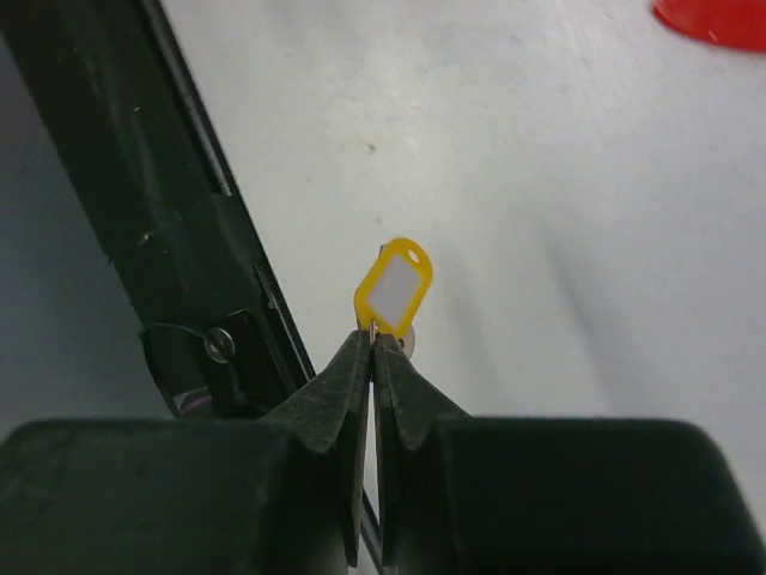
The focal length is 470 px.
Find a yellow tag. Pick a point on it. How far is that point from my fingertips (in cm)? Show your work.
Where the fingertips would meet: at (371, 345), depth: about 14.9 cm
Yellow tag: at (391, 290), depth: about 16.4 cm
Ahead = object depth - fingertip depth = 16.4 - 14.9 = 1.5 cm
Right of the fingertips: about 0.7 cm
Down from the fingertips: about -1.7 cm
Straight-line distance = sqrt(ahead^2 + right^2 + down^2) = sqrt(1.5^2 + 0.7^2 + (-1.7)^2) = 2.4 cm
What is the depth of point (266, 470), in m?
0.036
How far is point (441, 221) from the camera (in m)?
0.296
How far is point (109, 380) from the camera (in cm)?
45.2
